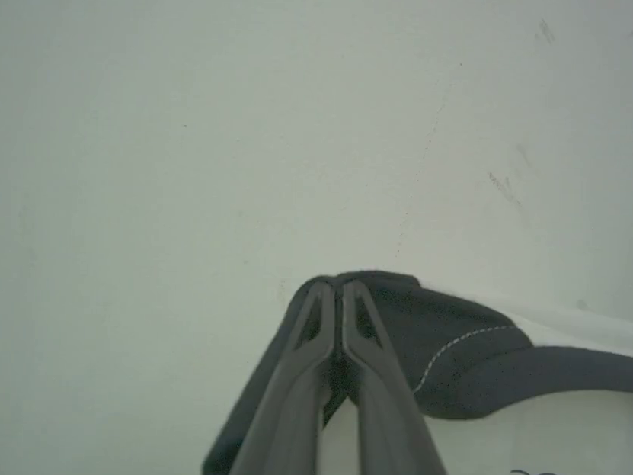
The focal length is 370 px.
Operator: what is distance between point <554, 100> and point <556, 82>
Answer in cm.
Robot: Just about 1.5 centimeters.
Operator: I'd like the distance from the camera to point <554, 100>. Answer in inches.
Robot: It's about 12.2 inches away.
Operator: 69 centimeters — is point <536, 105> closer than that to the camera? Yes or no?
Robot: Yes.
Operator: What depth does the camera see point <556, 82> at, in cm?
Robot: Close to 30.7 centimeters.
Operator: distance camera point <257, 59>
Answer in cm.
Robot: Looks like 31.8 centimeters.
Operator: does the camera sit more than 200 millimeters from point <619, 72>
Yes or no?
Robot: Yes.
